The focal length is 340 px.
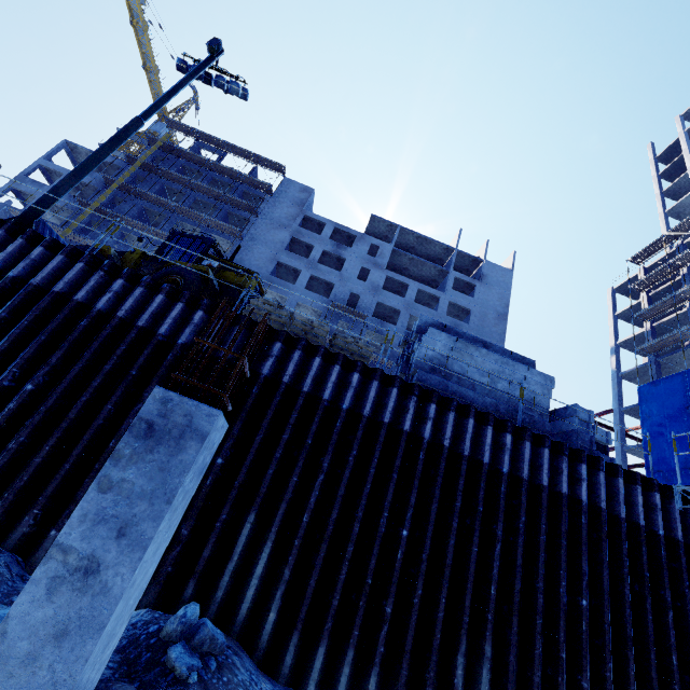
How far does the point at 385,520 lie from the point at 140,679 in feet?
14.4

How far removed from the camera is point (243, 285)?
11.7 metres

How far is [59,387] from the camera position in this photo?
22.6 feet

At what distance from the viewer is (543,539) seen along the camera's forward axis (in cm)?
749

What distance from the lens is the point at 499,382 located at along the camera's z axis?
387 inches

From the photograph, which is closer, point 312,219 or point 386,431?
point 386,431

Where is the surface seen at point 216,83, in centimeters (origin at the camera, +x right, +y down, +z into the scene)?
(-540, -1095, 1445)

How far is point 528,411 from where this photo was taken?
9633 millimetres

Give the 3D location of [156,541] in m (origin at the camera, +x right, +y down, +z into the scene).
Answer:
(-1.45, 1.52, 2.67)

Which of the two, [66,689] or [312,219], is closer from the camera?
[66,689]

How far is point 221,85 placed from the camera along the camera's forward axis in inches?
573

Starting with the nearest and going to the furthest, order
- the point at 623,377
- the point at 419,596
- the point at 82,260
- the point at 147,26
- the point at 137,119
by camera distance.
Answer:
1. the point at 419,596
2. the point at 82,260
3. the point at 137,119
4. the point at 623,377
5. the point at 147,26

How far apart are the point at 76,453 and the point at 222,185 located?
41911 mm

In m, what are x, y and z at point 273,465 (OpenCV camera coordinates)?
(-1.47, 2.46, 7.06)

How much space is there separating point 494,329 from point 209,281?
3662cm

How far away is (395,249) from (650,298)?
90.2 feet

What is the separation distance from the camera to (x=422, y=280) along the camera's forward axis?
4606 centimetres

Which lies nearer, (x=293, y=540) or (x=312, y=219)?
(x=293, y=540)

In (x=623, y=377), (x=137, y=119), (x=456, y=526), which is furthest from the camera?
(x=623, y=377)

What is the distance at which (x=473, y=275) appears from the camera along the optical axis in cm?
4662

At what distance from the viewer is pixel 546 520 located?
25.3 feet

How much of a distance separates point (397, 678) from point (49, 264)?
11.1 metres

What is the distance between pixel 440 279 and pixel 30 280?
42393mm
